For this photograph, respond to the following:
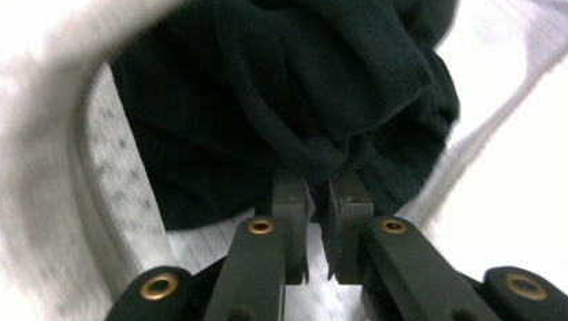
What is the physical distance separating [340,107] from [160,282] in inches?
2.89

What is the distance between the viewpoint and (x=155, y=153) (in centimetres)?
10.7

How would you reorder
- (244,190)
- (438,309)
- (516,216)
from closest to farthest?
(438,309) < (244,190) < (516,216)

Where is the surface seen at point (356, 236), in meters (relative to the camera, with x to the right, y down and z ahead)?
(0.019, 0.020, 0.078)

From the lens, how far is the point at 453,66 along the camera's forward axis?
0.543ft

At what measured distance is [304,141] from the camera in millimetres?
89

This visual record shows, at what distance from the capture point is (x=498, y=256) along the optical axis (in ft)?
0.51

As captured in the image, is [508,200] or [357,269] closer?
[357,269]

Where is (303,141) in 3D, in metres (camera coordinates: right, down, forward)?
(0.006, -0.006, 0.089)

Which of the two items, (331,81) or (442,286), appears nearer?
(442,286)

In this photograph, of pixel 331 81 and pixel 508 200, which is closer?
pixel 331 81

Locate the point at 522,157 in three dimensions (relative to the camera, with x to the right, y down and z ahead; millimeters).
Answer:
(125, -1, 156)

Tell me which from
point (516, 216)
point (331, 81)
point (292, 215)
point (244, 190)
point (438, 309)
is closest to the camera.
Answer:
point (438, 309)

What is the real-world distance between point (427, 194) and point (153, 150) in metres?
0.13

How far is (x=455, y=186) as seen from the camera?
157 mm

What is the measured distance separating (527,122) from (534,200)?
0.135ft

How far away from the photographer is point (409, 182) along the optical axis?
5.17 inches

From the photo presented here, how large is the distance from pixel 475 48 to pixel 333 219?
5.84 inches

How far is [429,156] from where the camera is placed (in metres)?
0.14

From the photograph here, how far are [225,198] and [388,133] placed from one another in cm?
7.8

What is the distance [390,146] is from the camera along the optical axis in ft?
0.45

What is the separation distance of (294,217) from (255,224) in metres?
0.01

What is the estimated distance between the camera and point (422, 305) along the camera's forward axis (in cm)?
5.0
